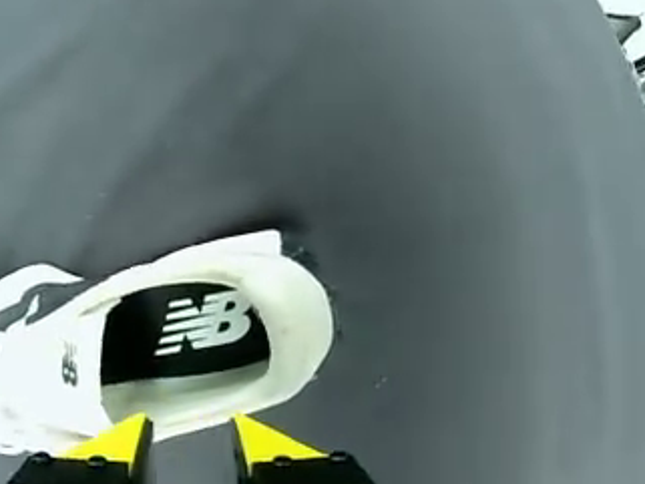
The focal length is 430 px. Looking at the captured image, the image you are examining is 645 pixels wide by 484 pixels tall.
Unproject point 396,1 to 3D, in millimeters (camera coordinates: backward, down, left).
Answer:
(-274, -172, -66)

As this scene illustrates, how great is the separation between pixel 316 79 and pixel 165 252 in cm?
14.7

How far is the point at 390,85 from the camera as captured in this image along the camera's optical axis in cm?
27.0

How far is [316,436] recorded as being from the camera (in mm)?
257

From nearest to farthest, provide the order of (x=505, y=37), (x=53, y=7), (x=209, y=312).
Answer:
(x=209, y=312)
(x=53, y=7)
(x=505, y=37)

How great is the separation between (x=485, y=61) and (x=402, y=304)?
186 millimetres

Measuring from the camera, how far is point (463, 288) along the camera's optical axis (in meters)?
0.27

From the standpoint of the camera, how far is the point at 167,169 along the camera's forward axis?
24.8 centimetres

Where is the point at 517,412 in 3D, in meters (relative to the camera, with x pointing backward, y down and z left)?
(-0.281, 0.122, -0.157)

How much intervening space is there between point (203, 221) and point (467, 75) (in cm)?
21.3

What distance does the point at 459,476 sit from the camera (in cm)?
27.4

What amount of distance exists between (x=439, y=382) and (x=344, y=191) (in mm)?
141

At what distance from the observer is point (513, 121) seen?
0.28m

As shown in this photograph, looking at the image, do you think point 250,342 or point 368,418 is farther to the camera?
point 368,418

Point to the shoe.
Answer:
(25, 354)

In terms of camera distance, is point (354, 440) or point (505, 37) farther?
point (505, 37)

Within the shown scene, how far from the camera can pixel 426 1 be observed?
0.28 meters

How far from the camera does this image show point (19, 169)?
23.2cm
